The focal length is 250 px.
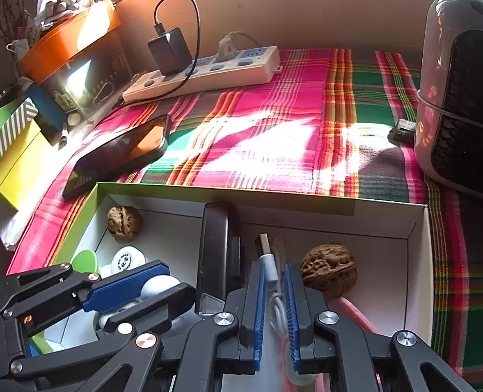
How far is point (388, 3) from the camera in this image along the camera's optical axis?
0.798 ft

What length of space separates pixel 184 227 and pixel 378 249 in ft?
0.429

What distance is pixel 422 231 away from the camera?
9.8 cm

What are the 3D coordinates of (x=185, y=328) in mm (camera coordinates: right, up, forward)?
(-35, -78, 134)

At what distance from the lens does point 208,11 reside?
372 mm

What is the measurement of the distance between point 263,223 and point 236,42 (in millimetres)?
299

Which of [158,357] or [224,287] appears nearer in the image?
[158,357]

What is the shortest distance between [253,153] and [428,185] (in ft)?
0.458

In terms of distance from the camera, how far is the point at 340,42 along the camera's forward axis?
332mm

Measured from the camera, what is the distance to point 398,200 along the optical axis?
0.472 feet

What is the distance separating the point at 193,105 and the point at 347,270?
273mm

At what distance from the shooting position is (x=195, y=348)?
0.064 metres

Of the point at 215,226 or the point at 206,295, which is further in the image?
the point at 215,226

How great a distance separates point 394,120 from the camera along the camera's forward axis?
7.59 inches

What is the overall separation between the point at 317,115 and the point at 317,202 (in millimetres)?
128

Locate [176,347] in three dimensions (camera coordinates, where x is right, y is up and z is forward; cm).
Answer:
(-2.2, -4.8, 6.9)

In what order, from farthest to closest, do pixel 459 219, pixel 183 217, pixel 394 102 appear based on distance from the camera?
pixel 394 102, pixel 183 217, pixel 459 219

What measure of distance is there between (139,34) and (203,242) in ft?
1.781

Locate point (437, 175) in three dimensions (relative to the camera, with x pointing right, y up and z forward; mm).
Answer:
(126, 15, 128)

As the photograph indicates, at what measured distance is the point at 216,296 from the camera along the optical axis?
11.5 cm

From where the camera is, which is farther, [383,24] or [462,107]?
[383,24]

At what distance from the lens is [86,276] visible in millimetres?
124

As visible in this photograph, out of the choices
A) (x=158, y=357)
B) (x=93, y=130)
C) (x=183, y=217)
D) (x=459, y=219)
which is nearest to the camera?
(x=158, y=357)
